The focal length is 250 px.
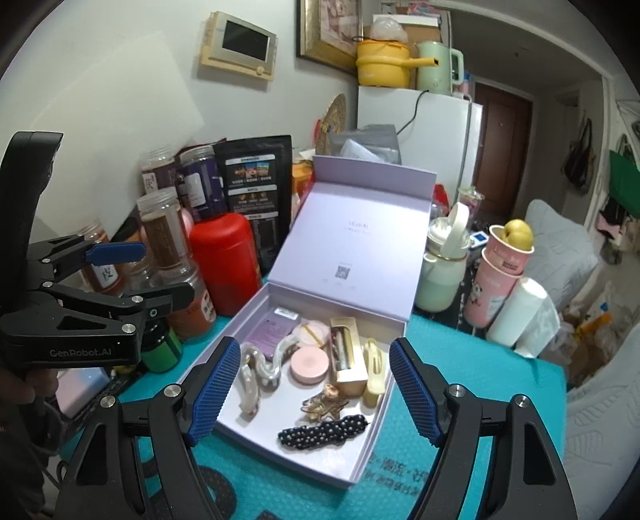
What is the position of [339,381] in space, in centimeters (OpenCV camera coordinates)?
(2.7, 12.3, 26.0)

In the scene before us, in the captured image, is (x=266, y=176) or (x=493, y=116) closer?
(x=266, y=176)

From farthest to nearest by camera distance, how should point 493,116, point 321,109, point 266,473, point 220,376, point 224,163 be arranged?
1. point 493,116
2. point 321,109
3. point 224,163
4. point 266,473
5. point 220,376

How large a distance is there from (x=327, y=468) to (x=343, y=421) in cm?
6.0

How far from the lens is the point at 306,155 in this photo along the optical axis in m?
0.654

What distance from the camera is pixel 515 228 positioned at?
0.272 metres

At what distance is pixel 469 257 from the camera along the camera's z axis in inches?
20.06

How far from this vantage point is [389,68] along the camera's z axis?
0.662 meters

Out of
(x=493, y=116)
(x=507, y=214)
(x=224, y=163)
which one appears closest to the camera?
(x=224, y=163)

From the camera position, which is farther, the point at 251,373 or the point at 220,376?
the point at 251,373

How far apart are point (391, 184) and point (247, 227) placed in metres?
0.255

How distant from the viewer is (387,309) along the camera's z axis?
0.327m

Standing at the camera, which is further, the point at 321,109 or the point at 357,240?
the point at 321,109

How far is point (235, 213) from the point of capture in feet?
1.248

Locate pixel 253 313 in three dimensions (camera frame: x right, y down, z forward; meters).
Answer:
(-0.093, 0.061, 0.362)

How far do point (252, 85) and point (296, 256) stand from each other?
19.23 inches

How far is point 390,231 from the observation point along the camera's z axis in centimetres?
37.6

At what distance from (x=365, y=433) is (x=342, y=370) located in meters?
0.086

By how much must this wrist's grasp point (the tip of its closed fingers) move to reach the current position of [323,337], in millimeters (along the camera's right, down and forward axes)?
(11, 57, 222)

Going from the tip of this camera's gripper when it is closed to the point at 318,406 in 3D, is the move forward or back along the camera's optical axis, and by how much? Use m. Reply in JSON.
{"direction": "forward", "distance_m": 0.124}

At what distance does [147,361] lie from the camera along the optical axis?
0.916 ft

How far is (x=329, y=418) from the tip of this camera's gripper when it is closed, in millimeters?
182

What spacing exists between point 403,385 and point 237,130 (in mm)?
631

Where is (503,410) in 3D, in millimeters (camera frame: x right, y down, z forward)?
(69, 51, 60)

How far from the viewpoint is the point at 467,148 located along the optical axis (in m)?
0.723

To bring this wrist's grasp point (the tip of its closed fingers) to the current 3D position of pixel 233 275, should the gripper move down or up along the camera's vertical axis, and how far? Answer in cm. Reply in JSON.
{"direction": "up", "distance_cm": 3.2}

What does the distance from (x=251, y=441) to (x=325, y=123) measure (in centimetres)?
66.2
